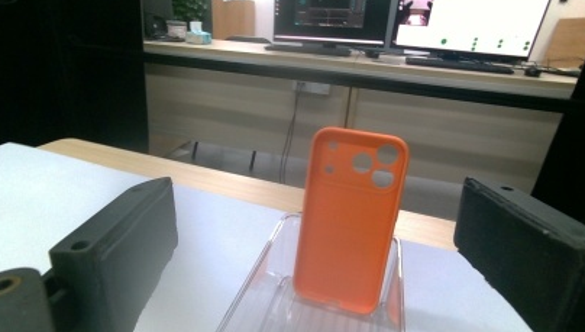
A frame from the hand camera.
- the case @ 351,219 z-depth (centimetres): 26.0
- direct distance the case @ 351,219–the tray @ 261,303 (centimetres): 10.6
- distance the surface at 235,126 to the surface at 381,183 (centimetres): 138.9
